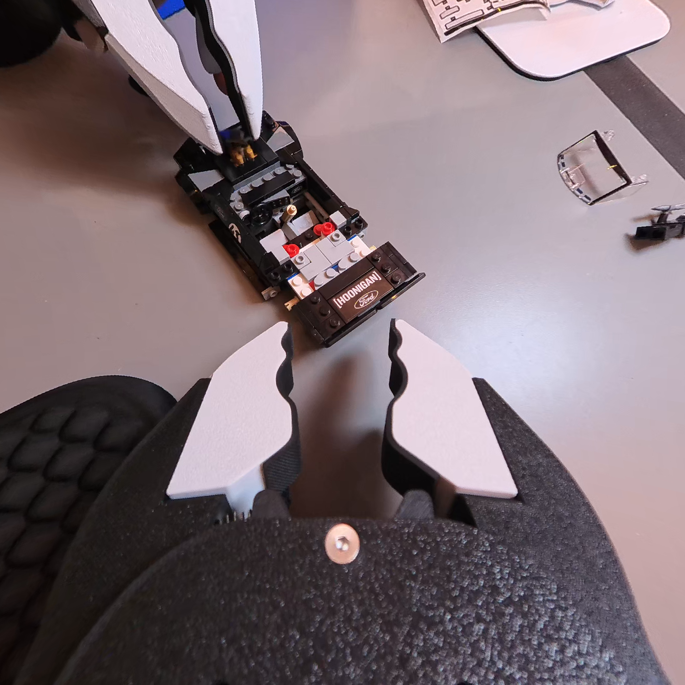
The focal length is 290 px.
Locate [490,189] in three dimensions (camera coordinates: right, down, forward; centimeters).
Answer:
(10.5, -10.8, 20.3)

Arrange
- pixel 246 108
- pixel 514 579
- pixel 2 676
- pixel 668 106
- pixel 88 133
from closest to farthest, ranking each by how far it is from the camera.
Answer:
1. pixel 514 579
2. pixel 2 676
3. pixel 246 108
4. pixel 88 133
5. pixel 668 106

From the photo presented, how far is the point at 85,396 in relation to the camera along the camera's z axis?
0.136 m

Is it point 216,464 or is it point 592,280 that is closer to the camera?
point 216,464

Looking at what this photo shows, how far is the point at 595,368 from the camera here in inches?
6.59

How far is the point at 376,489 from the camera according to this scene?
145 mm

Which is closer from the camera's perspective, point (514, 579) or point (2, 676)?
point (514, 579)

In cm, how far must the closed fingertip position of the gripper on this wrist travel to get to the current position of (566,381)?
13.3

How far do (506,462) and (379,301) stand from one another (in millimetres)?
97

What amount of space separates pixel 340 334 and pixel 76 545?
0.112 m

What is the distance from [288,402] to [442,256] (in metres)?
0.150

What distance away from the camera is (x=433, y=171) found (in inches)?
8.14

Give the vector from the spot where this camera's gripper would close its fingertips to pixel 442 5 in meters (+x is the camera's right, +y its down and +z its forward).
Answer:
(0.088, -0.287, 0.107)

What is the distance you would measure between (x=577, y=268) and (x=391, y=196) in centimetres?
13.1

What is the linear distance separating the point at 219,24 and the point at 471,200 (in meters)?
0.169

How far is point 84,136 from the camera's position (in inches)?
8.11

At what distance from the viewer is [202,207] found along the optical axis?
0.584 feet

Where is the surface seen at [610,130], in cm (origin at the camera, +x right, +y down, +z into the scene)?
(20.8, -16.5, 22.4)

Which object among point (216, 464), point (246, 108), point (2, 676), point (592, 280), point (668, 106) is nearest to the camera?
point (216, 464)

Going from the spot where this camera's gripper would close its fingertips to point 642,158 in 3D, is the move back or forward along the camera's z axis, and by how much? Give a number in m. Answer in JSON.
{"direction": "forward", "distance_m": 0.072}

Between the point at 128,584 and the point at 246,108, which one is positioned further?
the point at 246,108

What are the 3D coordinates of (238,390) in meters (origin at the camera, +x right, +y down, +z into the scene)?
(-0.032, 0.015, 0.088)

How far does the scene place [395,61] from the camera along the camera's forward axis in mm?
239

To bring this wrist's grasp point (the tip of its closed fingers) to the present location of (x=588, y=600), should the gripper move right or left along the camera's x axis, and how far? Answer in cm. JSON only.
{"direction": "right", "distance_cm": 4.0}

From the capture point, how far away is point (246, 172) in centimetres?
16.5

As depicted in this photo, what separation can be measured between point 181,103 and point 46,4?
9.14 inches

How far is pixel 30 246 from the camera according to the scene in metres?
0.179
